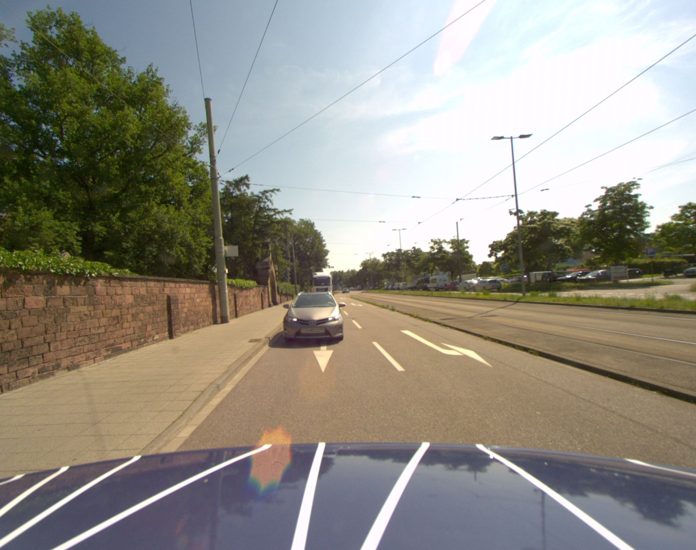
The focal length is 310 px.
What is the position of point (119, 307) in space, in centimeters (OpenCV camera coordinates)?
(-568, 81, 709)

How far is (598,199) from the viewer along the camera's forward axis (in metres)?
32.8

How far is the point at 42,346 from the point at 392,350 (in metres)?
7.27

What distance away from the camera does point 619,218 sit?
30998mm

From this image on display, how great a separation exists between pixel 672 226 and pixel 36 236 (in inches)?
2493

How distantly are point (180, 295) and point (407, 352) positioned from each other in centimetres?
786

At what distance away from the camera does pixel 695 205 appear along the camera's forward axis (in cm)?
4275

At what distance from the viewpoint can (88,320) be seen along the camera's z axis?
6100 mm

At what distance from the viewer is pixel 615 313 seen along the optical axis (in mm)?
12424

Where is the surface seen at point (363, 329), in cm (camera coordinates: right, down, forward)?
(54, 217, 1215)

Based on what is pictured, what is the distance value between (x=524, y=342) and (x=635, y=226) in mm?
30944

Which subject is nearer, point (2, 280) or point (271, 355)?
point (2, 280)

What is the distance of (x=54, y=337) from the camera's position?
523cm

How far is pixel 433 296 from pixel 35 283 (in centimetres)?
3071

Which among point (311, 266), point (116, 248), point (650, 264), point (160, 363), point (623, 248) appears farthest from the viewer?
point (311, 266)

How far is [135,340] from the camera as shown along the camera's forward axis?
7620mm

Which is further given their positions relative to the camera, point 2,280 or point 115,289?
point 115,289

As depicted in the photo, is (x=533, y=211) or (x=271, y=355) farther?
(x=533, y=211)

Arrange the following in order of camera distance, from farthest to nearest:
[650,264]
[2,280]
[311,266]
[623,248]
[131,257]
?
1. [311,266]
2. [650,264]
3. [623,248]
4. [131,257]
5. [2,280]

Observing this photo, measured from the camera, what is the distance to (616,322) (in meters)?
10.6

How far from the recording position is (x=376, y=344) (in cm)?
901

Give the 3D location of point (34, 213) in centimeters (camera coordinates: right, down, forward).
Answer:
(-1372, -267, 1238)

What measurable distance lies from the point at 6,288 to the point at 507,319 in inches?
581
